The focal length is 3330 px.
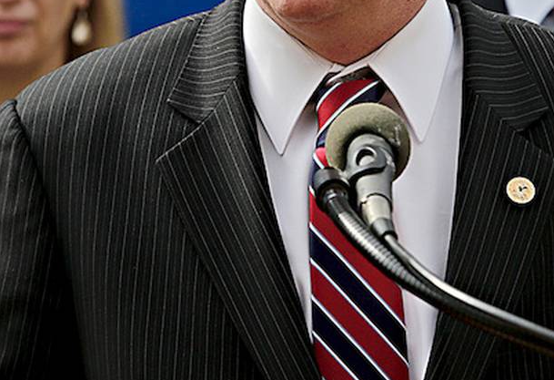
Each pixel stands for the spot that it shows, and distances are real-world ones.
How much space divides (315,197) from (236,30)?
3.05 feet

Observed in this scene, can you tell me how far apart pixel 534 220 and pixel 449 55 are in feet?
1.26

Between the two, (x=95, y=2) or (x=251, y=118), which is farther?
(x=95, y=2)

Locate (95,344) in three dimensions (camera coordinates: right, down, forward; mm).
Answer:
(-203, 172, 3744)

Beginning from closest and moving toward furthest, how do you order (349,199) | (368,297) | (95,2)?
(349,199) → (368,297) → (95,2)

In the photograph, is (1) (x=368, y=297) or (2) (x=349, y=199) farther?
(1) (x=368, y=297)

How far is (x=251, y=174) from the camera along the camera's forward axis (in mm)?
3720

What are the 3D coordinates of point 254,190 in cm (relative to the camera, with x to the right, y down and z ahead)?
(-3, 0, 371)

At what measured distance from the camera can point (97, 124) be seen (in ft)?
12.8

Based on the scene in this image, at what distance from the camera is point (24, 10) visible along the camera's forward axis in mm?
7040

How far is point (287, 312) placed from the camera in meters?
3.60

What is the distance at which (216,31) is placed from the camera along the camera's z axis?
4.03m

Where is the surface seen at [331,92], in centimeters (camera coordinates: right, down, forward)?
(6, -11, 385)

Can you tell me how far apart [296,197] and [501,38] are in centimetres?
40

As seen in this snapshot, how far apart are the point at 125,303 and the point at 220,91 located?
29cm

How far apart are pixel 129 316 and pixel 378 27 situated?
1.56 feet

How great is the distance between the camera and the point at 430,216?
378 cm

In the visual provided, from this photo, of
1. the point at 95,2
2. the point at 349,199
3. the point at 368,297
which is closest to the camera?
the point at 349,199

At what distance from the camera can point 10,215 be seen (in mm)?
3848

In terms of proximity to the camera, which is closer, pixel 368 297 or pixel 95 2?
pixel 368 297

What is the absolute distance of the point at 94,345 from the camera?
12.3 ft

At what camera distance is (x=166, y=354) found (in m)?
3.67

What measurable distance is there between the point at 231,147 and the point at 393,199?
0.23 metres
